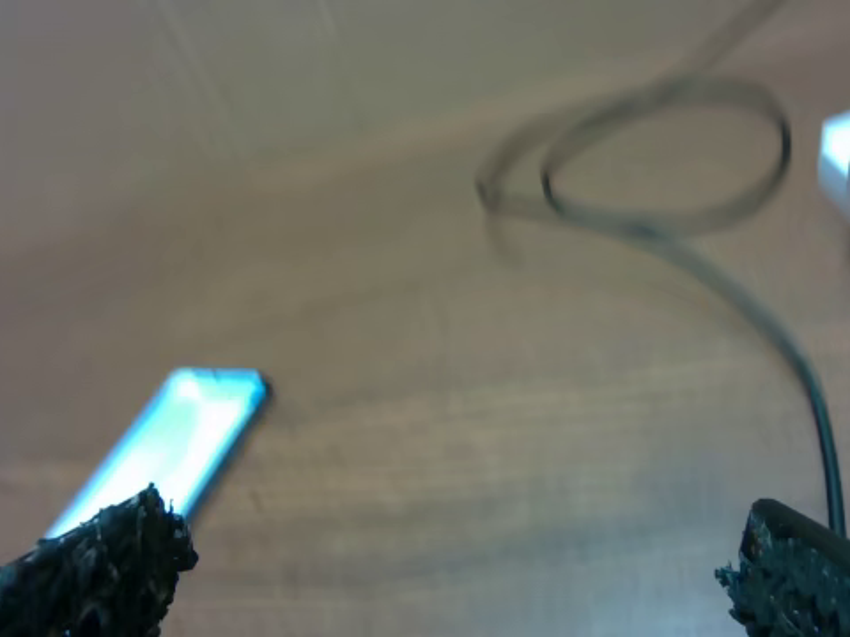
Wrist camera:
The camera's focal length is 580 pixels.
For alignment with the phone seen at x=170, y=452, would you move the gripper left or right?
Left

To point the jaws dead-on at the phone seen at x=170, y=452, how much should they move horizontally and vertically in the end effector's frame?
0.159m to the left and 0.123m down

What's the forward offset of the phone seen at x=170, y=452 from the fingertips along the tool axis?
~0.176m

